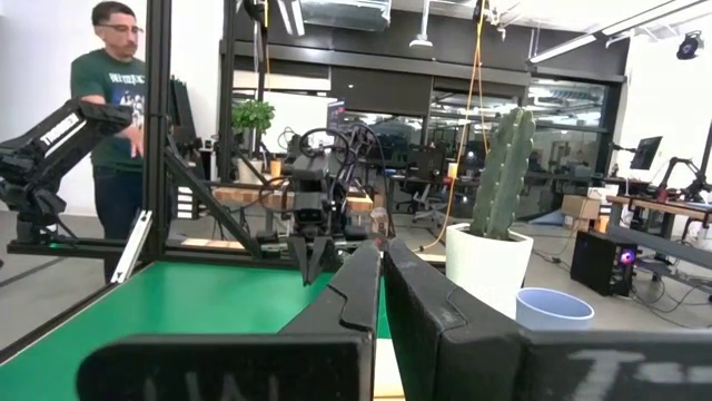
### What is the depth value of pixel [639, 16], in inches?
114.6 in

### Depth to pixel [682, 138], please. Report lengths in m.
3.551 m

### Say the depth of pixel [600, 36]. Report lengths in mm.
3207 mm

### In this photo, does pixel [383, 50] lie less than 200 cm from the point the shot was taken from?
No

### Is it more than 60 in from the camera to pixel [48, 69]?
Yes

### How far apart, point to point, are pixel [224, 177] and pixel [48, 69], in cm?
263.6 cm

